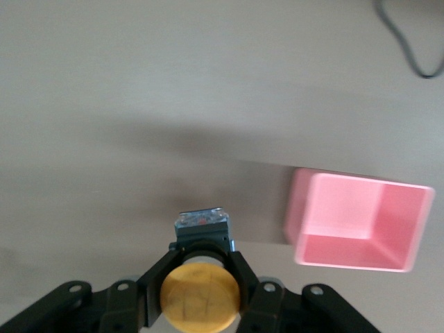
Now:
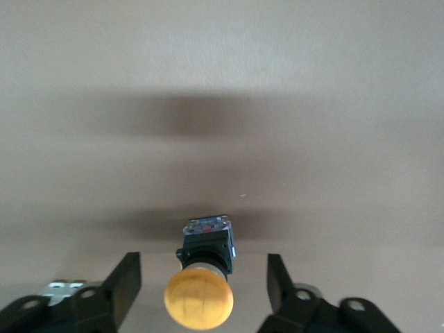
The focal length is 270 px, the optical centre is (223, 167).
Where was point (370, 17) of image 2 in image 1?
[169, 98]
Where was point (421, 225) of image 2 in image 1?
hidden
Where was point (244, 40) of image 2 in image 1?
[96, 102]
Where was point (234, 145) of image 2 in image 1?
[88, 161]
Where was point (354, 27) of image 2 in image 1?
[160, 102]
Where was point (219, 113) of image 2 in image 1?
[79, 141]
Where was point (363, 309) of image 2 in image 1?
on the gripper
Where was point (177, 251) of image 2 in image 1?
moved
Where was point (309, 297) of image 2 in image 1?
on the gripper
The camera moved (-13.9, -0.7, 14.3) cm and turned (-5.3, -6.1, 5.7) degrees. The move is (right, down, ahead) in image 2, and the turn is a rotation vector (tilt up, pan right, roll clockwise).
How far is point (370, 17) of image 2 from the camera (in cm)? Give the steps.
Match in image 1: (169, 98)
Lens distortion: small
With the camera's turn undone = (169, 98) rotated by (5.3, 6.1, -5.7) degrees = (189, 77)
Shift in x = 189 - 370 = -181 px
Pixels from centre = 189 - 223 = -34 px
Depth = (focal length * move right - pixels from centre * move ahead) / shift = (270 * (-13.9) - (-34) * 14.3) / (-181) = (-3753 - (-486.2)) / (-181) = -3266.8 / (-181) = 18.0 cm
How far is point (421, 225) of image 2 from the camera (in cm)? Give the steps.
Match in image 1: hidden, so can't triangulate
Depth by eye ≈ 22.2 cm
